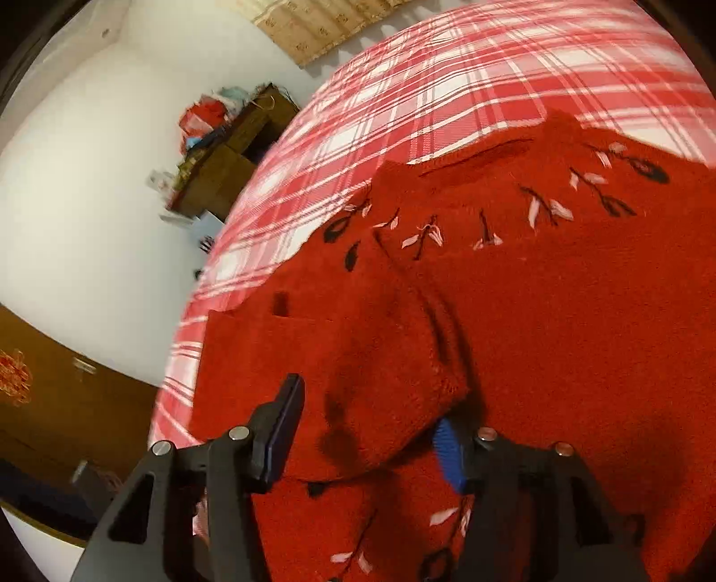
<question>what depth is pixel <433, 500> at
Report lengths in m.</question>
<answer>about 0.091 meters</answer>
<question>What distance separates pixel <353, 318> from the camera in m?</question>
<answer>about 0.138 meters</answer>
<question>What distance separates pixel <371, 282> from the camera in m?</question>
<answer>about 0.145 meters</answer>
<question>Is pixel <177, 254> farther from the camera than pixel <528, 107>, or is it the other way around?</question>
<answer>pixel <177, 254></answer>
